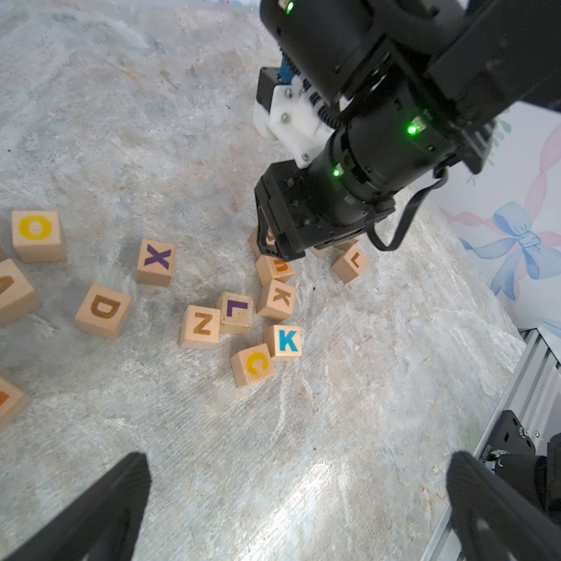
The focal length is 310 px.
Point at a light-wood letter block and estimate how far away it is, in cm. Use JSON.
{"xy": [37, 236], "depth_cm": 24.3}
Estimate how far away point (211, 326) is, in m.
0.283
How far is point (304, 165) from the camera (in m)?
0.251
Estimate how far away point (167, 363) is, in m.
0.283
